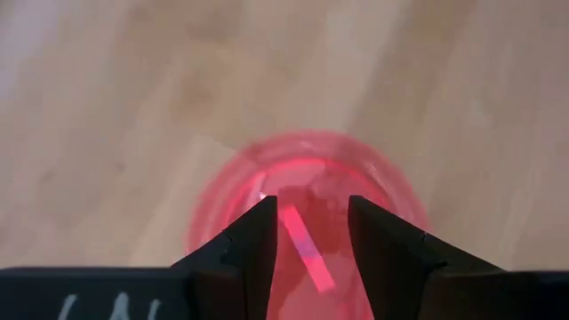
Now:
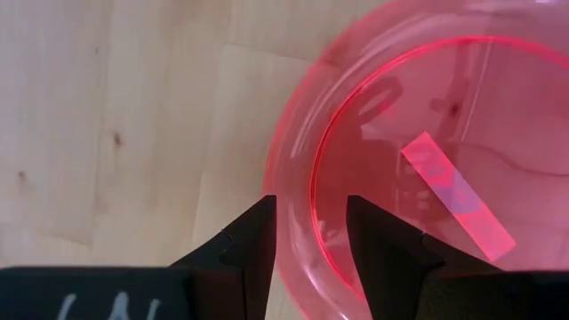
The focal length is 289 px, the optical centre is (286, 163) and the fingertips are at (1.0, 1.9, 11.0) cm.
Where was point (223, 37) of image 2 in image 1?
[200, 129]
